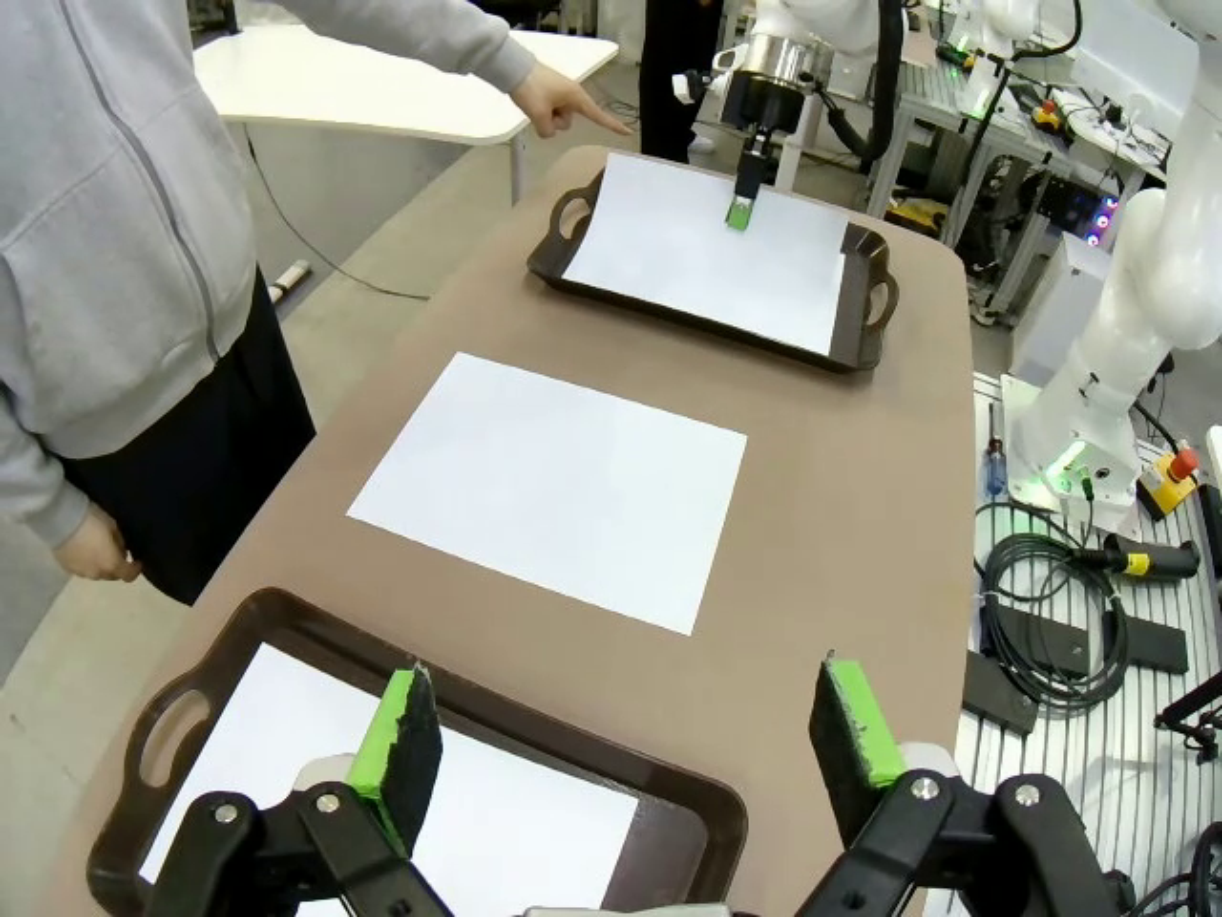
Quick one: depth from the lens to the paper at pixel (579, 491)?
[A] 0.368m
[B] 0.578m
[B] 0.578m

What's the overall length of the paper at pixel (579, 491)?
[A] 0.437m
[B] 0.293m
[B] 0.293m

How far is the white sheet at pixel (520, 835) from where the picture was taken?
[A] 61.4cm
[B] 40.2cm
[B] 40.2cm

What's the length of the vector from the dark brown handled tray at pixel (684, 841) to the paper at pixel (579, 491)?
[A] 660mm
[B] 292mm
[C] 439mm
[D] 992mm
[B] 292mm

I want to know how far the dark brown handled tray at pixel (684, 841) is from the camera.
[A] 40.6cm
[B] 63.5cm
[A] 40.6cm

